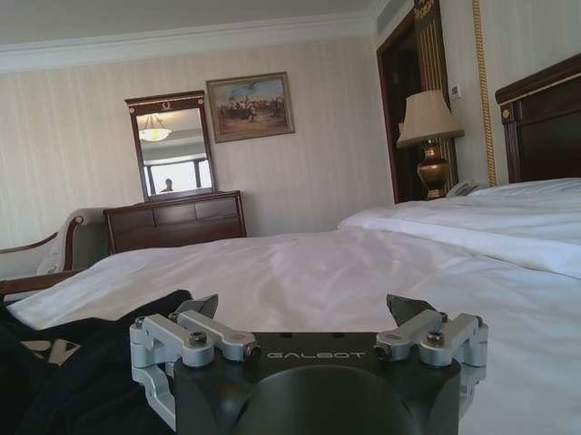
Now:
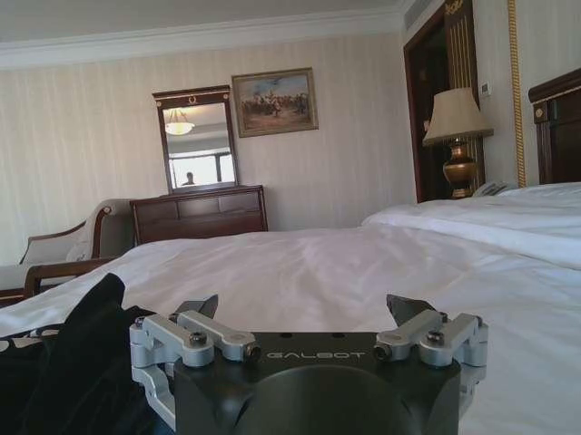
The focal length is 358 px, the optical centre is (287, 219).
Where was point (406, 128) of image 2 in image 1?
[381, 130]
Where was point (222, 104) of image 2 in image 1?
[197, 110]
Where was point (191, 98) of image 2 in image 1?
[164, 104]
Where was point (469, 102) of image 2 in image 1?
[440, 104]
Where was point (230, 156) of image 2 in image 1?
[207, 162]
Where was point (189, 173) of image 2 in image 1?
[168, 180]
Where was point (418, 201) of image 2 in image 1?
[396, 202]
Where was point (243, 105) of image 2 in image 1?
[219, 110]
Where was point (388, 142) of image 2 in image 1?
[364, 145]
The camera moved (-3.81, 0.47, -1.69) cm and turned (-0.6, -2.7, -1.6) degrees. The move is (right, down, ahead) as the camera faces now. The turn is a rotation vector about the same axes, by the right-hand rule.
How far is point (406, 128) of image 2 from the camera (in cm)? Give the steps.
Match in image 1: (381, 130)
Lens distortion: small
With the camera's turn undone = (381, 130) rotated by (0.6, 2.7, 1.6) degrees = (402, 128)
Parallax in x = 402 - 406 = -4 px, too small to triangulate
Depth by eye ≈ 358.3 cm
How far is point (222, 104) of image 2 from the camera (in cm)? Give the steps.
Match in image 1: (197, 110)
Lens distortion: small
With the camera's turn undone = (197, 110) rotated by (0.6, 2.7, 1.6) degrees = (218, 105)
Parallax in x = 218 - 222 = -4 px, too small to triangulate
Depth by eye ≈ 344.5 cm
